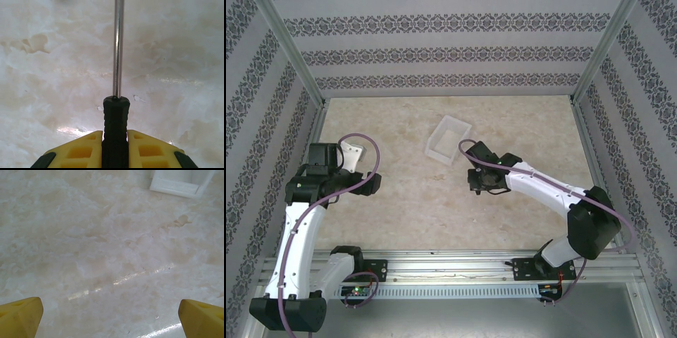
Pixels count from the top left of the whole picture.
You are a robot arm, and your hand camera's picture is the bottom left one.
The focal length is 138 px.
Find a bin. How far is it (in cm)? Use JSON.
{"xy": [182, 184], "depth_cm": 30.8}
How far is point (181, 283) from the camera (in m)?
0.308
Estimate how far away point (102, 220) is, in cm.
33.6
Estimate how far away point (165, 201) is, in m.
0.350
